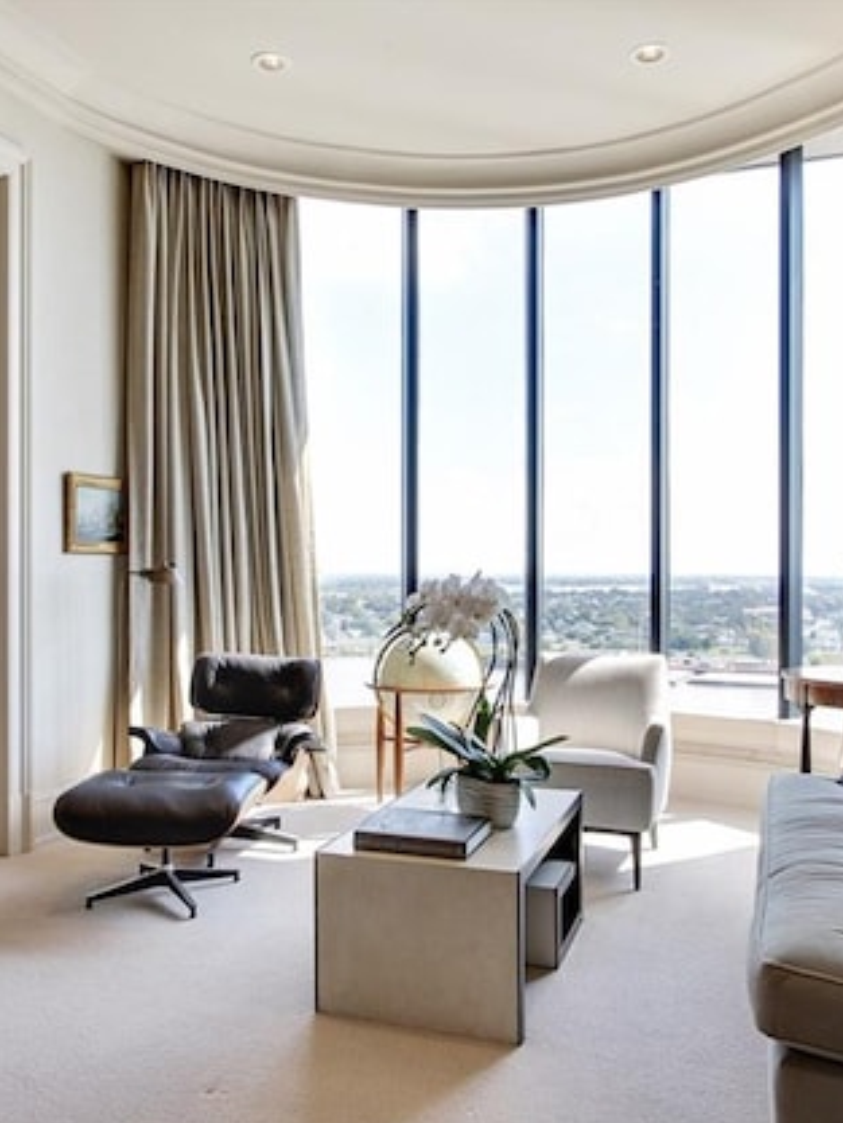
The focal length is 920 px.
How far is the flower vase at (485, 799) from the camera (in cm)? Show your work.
Opposite edges: (455, 801), (524, 801)
Actual size ≈ 19.5 cm
Size in the image = 524 - 455 = 69 px
Distance = focal length · actual size / size in the image = 920 · 19.5 / 69 = 260.0 cm
